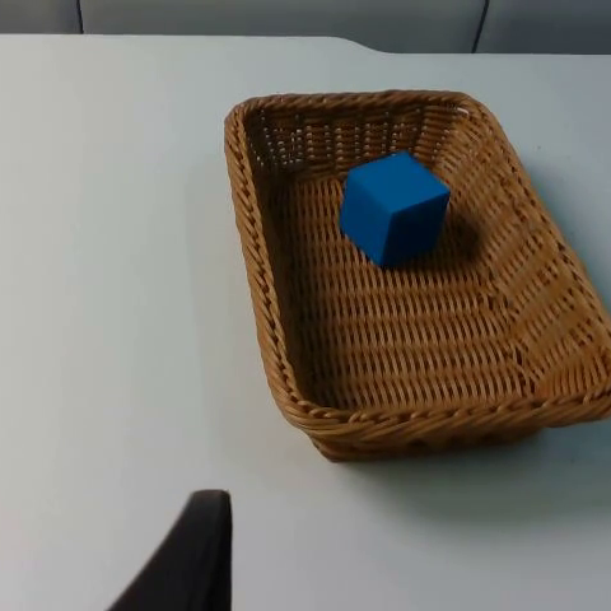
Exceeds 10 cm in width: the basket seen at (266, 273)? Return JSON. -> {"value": true}
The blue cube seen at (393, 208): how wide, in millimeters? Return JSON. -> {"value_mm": 82}
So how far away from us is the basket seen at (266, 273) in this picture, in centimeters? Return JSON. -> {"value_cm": 46.3}
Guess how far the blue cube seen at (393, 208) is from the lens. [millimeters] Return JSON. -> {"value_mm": 508}
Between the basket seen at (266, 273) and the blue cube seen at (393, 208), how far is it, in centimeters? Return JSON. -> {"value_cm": 10.4}
